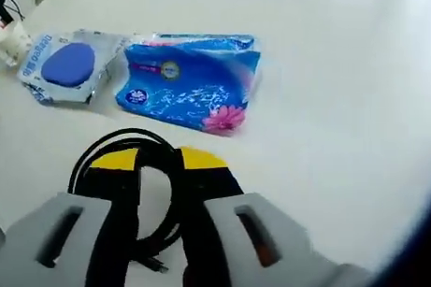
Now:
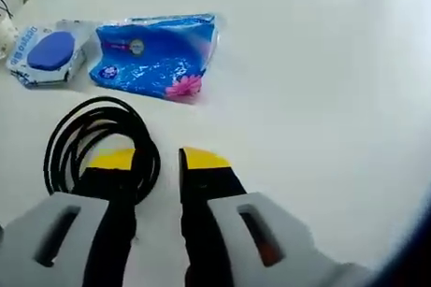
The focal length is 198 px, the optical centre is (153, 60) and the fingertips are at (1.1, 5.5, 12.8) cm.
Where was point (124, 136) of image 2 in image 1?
[155, 169]
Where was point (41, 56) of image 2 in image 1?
[57, 70]
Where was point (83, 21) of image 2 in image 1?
[105, 34]
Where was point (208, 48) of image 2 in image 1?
[251, 77]
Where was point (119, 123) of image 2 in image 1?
[149, 155]
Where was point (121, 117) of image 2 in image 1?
[151, 148]
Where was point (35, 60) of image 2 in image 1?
[50, 73]
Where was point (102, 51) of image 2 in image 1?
[129, 72]
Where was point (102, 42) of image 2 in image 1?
[130, 63]
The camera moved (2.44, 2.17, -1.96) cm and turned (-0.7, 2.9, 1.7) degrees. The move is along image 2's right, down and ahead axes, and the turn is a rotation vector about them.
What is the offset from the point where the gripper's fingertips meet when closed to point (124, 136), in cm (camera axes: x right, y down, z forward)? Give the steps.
Match in image 1: (155, 169)
Lens distortion: too large to triangulate
Depth ≈ 16.7 cm
Right of the camera ≈ -2.6 cm
Down from the camera ≈ 6.8 cm
Offset = (right, down, depth) − fingertips = (-2.6, 6.8, 16.7) − (1.1, 5.5, 12.8) = (-3.7, 1.3, 3.9) cm
Would closing now pinch that exact spot? no
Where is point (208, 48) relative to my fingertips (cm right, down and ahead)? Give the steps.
Match in image 1: (251, 77)
Lens distortion: too large to triangulate
Depth ≈ 17.5 cm
Right of the camera ≈ 5.1 cm
Down from the camera ≈ -1.2 cm
Offset = (right, down, depth) − fingertips = (5.1, -1.2, 17.5) − (1.1, 5.5, 12.8) = (4.0, -6.7, 4.7) cm
Would closing now pinch that exact spot? no
